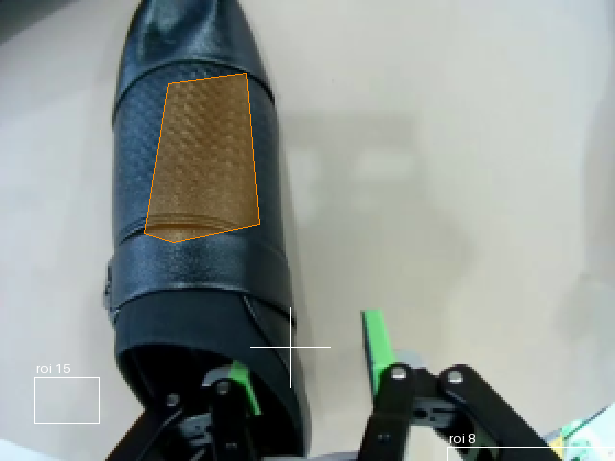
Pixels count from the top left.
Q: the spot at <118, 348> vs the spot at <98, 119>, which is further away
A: spot at <98, 119>
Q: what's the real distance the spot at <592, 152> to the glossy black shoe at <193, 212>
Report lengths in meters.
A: 0.250
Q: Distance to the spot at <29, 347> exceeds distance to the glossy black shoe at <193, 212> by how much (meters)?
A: 0.097
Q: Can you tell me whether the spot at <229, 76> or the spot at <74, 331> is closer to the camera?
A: spot at <229, 76>
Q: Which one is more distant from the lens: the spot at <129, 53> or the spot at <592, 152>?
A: spot at <592, 152>
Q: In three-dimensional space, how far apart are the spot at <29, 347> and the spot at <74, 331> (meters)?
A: 0.066
